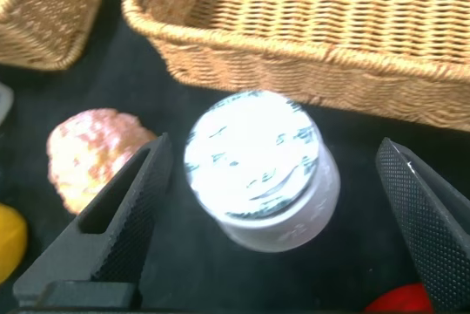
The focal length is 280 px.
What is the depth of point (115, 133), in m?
0.18
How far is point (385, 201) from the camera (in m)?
0.19
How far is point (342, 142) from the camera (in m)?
0.20
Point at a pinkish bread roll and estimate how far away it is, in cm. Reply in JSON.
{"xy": [93, 143], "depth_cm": 17.7}
